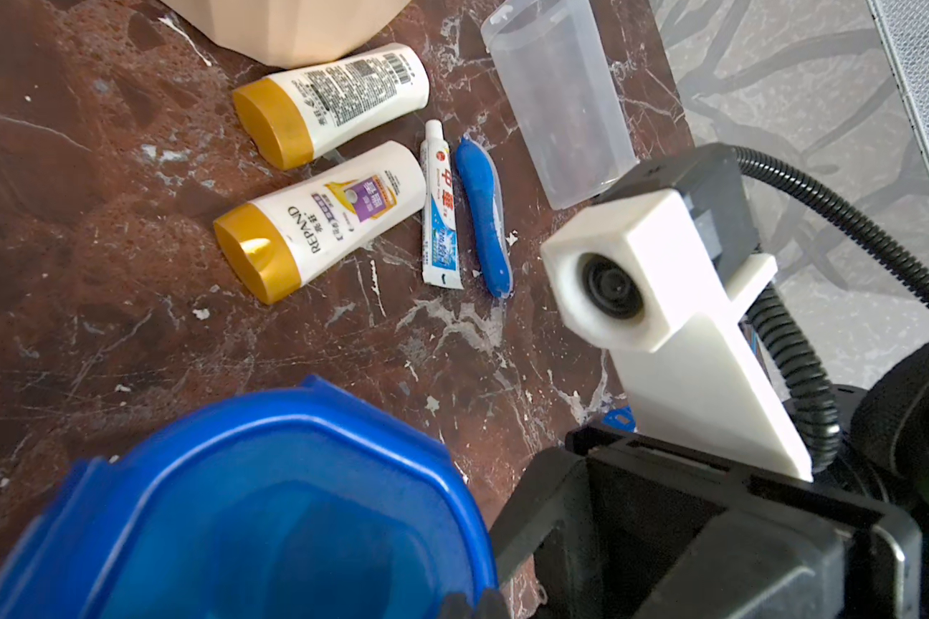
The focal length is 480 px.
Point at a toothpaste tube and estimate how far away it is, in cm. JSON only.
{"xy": [439, 216], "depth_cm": 30.5}
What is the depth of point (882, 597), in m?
0.105
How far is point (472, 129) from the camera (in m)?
0.365
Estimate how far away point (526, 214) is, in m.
0.383
